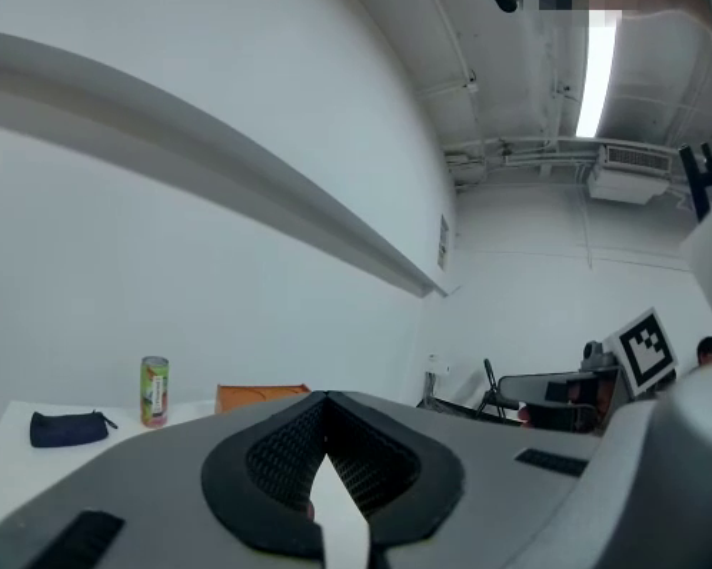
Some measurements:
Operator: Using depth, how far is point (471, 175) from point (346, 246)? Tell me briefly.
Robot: The distance from point (471, 175) to point (346, 246) is 2.45 m.
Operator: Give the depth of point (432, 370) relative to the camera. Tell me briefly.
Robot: Point (432, 370) appears at a camera distance of 2.39 m.
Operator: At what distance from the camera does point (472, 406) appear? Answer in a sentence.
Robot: The distance between the camera and point (472, 406) comes out to 2.32 m.
